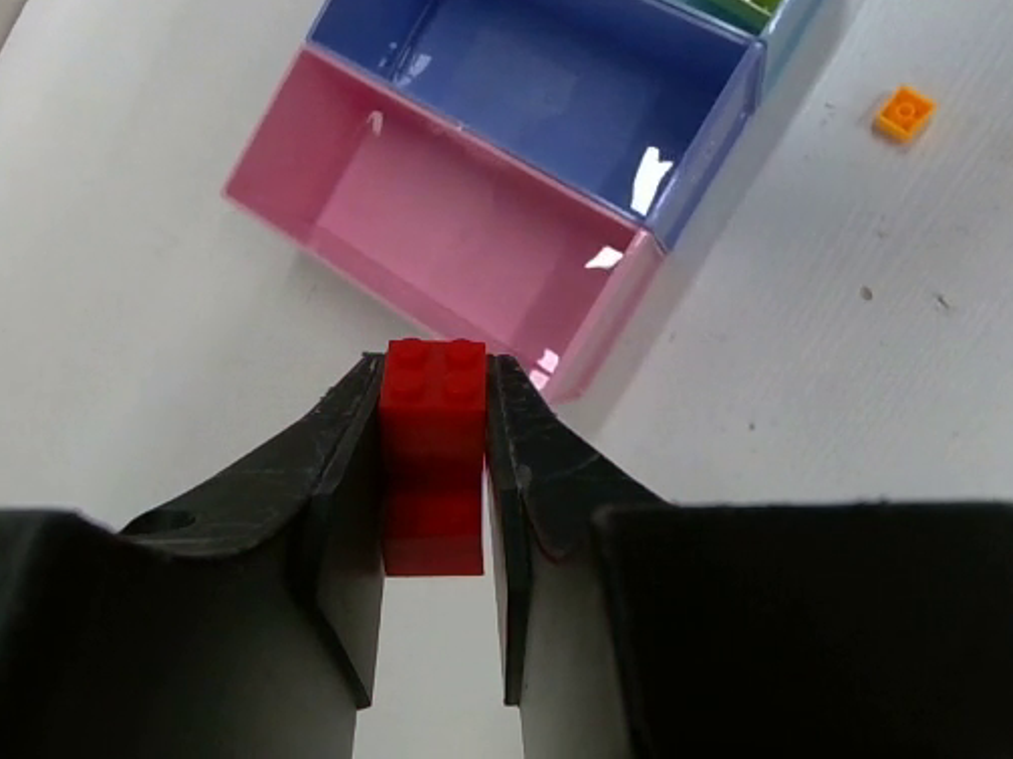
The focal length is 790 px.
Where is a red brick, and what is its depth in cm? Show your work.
Pixel: (431, 447)
Endpoints: (433, 341), (433, 574)
Span in the image = 574 - 341 = 233 px
Physical span ~ 3.8 cm
Depth = focal length * physical span / span in the image = 790 * 3.8 / 233 = 12.9 cm
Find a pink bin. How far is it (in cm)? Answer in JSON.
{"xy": [462, 226], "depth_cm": 37.1}
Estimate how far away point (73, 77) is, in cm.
46.3
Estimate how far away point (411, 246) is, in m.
0.378
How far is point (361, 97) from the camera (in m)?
0.371
